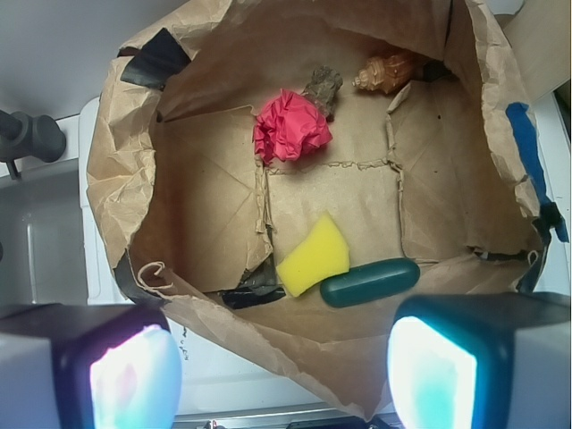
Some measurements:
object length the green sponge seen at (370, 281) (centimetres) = 7
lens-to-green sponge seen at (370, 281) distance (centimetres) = 21
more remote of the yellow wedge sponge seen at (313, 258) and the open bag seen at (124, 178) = yellow wedge sponge
